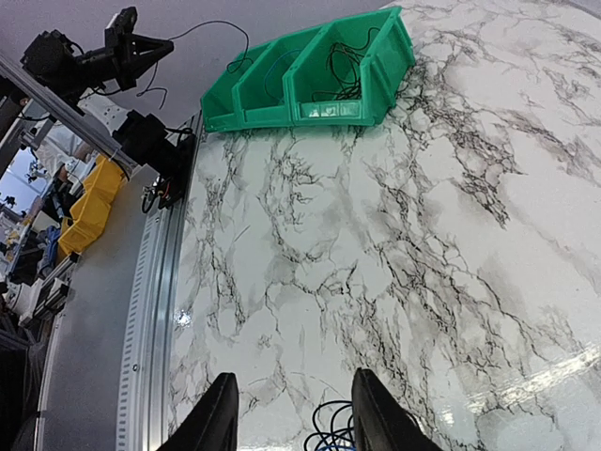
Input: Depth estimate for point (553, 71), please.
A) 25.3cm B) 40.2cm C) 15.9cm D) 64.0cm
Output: A
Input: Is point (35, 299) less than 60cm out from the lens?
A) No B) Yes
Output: A
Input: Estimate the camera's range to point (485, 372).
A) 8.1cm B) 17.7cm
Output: B
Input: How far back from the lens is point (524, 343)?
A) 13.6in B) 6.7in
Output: B
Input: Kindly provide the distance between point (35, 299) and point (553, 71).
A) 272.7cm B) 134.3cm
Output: B
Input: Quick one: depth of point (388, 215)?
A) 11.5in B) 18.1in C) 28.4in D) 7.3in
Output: A
